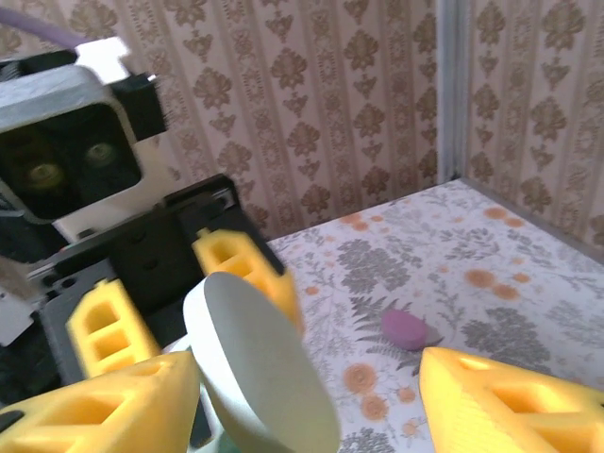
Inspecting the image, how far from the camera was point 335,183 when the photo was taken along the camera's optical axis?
80.4 cm

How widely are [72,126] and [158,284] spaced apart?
3.28 inches

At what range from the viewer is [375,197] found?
2.784 ft

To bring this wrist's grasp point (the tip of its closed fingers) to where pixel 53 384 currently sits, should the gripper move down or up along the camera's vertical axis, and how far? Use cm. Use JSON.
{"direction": "down", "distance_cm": 14.5}

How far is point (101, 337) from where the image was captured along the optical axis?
0.12 m

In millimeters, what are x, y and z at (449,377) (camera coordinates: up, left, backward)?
(-31, -30, -76)

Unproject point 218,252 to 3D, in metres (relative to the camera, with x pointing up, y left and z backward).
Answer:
(-0.011, 0.036, -0.153)

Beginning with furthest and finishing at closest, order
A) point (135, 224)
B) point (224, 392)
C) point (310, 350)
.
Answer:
point (310, 350) → point (135, 224) → point (224, 392)

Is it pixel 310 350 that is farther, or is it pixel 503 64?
pixel 503 64

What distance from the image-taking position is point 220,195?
177 millimetres

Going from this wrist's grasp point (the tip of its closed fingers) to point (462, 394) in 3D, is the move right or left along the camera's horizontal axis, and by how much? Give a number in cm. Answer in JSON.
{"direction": "right", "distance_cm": 2.9}

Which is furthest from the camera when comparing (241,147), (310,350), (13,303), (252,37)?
(241,147)

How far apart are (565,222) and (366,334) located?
39.9cm

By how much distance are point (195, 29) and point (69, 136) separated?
1.894ft

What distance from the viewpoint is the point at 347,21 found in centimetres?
65.6

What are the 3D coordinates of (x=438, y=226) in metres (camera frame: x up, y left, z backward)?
(-0.001, -0.242, -0.666)

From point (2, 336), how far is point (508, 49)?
2.665 ft

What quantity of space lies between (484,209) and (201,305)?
27.25 inches

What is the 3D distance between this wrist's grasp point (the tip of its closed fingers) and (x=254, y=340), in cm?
1.6

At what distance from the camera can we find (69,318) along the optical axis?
132 mm

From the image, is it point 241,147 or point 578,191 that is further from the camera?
point 241,147

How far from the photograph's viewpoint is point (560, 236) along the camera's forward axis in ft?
1.96

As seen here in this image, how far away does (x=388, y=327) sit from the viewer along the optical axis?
1.542 feet

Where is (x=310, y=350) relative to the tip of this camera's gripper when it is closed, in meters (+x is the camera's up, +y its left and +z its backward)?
(-0.131, -0.006, -0.399)

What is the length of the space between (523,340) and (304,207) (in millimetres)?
488

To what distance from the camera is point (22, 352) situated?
1.295ft

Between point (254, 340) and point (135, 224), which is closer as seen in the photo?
point (254, 340)
